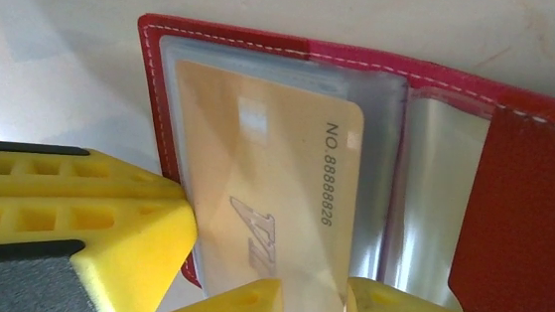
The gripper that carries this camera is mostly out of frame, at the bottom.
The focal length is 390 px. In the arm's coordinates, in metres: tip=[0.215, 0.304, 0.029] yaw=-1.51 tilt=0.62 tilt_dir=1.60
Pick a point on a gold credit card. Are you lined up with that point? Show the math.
Gold credit card: at (272, 208)
Where the gripper would land if it went straight down: (320, 291)
Error right in the picture ≈ -0.015 m
Error up in the picture ≈ 0.019 m
Picture right, in the arm's axes = (cos(yaw), sin(yaw)) = (cos(-1.51), sin(-1.51)) = (0.061, -0.998)
Picture up, in the arm's axes = (-sin(yaw), cos(yaw)) = (0.998, 0.061)
Move = error right * picture right + error up * picture up = -0.015 * (0.061, -0.998) + 0.019 * (0.998, 0.061) = (0.018, 0.016) m
Target = tip + move = (0.215, 0.304) + (0.018, 0.016) = (0.233, 0.320) m
Length of the move = sqrt(0.018^2 + 0.016^2) = 0.024 m
Lined up (within 0.02 m)? 0.024 >= 0.02, so no
